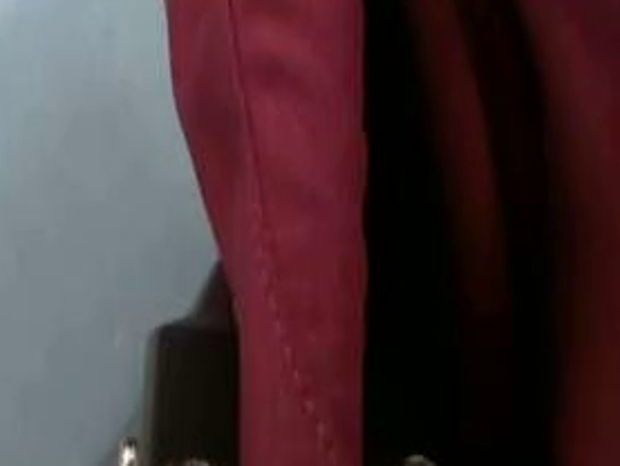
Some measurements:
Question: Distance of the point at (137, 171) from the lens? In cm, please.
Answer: About 73.1 cm

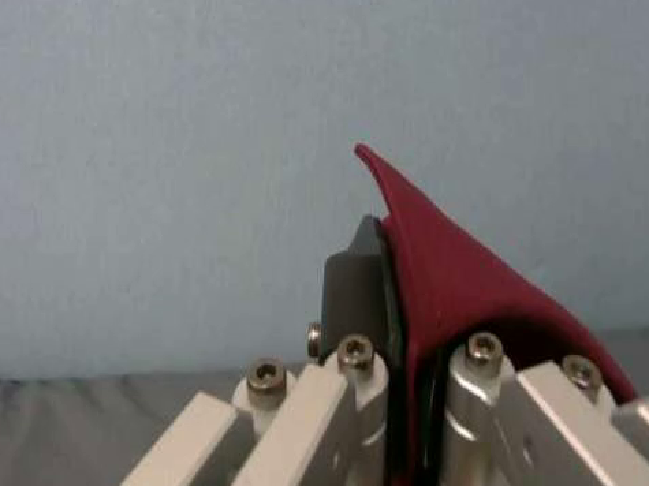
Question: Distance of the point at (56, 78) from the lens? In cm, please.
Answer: About 42.5 cm

